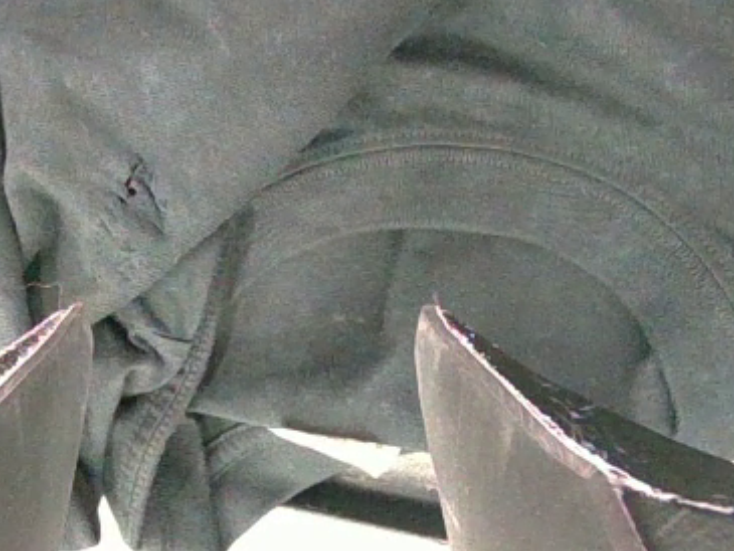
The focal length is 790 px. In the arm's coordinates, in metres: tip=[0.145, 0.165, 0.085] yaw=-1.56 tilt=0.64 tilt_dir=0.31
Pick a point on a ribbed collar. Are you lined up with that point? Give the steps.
Ribbed collar: pixel (507, 198)
Going straight down, the gripper lands at: (312, 226)
Gap right in the image ≈ 0.052 m
Gap up in the image ≈ 0.010 m
Image right, in the arm's axes = (cos(yaw), sin(yaw)) = (cos(-1.56), sin(-1.56)) = (0.011, -1.000)
Image up, in the arm's axes = (-sin(yaw), cos(yaw)) = (1.000, 0.011)
Move = gap right × image right + gap up × image up = 0.052 × (0.011, -1.000) + 0.010 × (1.000, 0.011) = (0.011, -0.052) m
Goal = tip + move = (0.145, 0.165) + (0.011, -0.052) = (0.156, 0.113) m
Length of the move = √(0.011² + (-0.052)²) = 0.053 m
Lined up (within 0.02 m)? 0.053 ≥ 0.02, so no
